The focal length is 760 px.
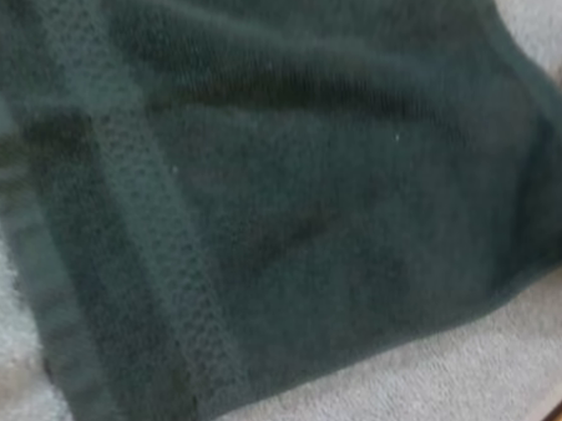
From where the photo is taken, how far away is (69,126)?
303mm

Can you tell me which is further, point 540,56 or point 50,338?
point 540,56

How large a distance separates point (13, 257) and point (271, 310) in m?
0.104

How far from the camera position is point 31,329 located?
0.281 metres

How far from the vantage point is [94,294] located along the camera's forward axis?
0.290 metres

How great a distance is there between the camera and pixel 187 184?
31.7cm

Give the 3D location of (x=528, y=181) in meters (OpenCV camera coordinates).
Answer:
(0.123, -0.015, 0.382)

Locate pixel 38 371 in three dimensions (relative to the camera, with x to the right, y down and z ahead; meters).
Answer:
(-0.089, 0.059, 0.277)

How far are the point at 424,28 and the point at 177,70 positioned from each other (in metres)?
0.134

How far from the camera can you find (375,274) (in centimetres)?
33.7

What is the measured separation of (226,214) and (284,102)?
0.193ft

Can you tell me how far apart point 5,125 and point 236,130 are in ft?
0.310

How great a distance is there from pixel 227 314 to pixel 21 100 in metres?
0.118

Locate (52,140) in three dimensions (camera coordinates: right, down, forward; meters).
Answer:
(-0.090, -0.028, 0.300)

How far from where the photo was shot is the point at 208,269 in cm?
31.1

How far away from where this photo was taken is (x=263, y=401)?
12.00 inches

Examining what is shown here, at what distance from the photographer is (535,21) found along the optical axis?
16.51 inches

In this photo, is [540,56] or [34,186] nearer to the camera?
[34,186]

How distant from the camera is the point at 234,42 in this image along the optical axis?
33.4 cm

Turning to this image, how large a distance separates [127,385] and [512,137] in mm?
222
